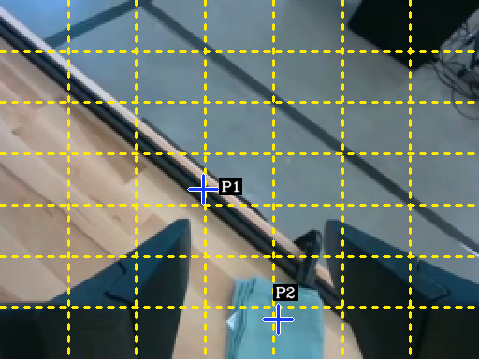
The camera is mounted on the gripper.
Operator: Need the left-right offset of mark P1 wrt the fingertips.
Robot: 2.3 inches left.
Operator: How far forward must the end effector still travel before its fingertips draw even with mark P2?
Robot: Around 8.6 inches.
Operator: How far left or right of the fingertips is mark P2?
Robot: 1.6 inches right.
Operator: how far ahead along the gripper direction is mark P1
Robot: Around 12.7 inches.
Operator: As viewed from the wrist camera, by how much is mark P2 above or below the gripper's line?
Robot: 9.8 inches down.
